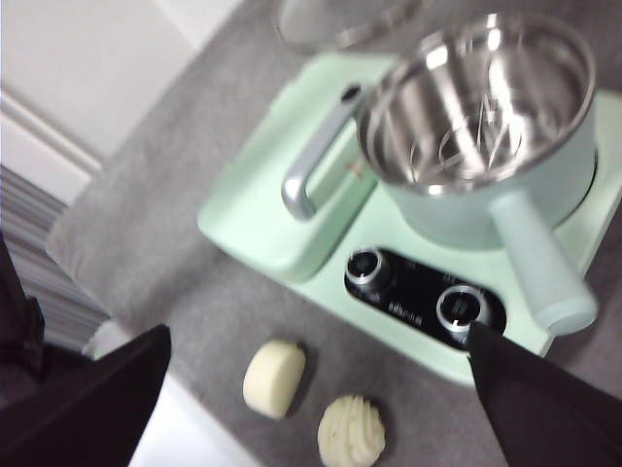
Estimate how far from the lens the point at column 523, row 213 is. Give it in millimetres. Digits only. -> 261
What's the depth of the pot located at column 481, row 127 in this frame (millimetres)? Digits only. -> 323
Find the depth of the point at column 295, row 204. Give it in millimetres. Digits only. -> 371
